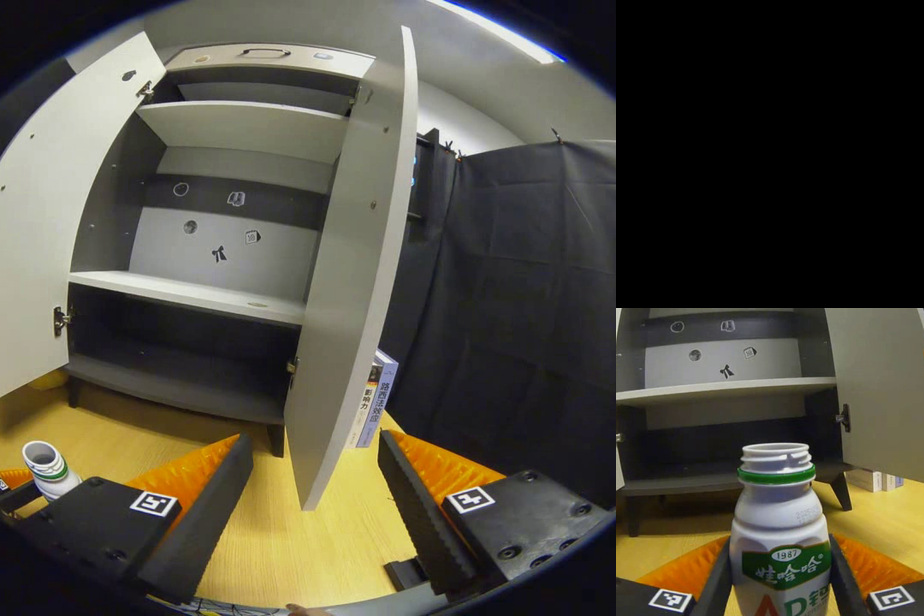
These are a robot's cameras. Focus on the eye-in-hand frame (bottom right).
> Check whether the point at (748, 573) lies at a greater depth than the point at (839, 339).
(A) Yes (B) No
B
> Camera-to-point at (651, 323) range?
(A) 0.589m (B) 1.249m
A
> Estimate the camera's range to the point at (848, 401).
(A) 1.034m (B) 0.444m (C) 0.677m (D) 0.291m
B
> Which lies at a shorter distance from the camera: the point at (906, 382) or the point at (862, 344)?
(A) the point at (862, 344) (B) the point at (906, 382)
B
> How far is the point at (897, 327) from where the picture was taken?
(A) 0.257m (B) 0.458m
A
